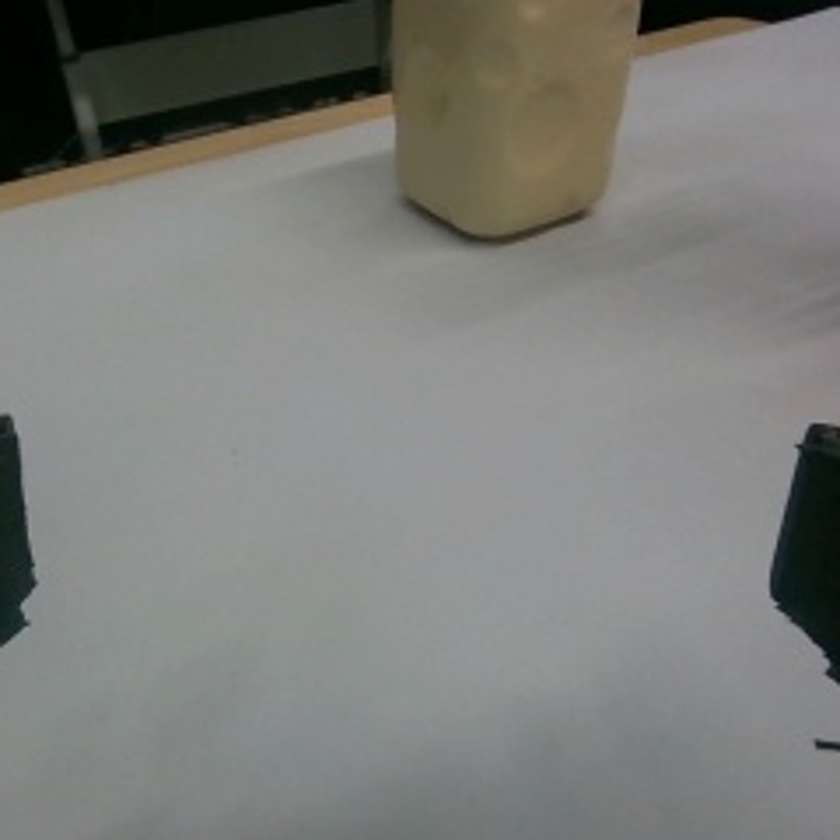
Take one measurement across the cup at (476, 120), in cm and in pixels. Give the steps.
Actual size ~ 9.6 cm
Edges: (397, 120), (617, 120)
Apparent size = 617 - 397 = 220 px
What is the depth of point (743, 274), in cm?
31.3
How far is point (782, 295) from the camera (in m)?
0.299
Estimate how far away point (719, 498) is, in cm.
22.0
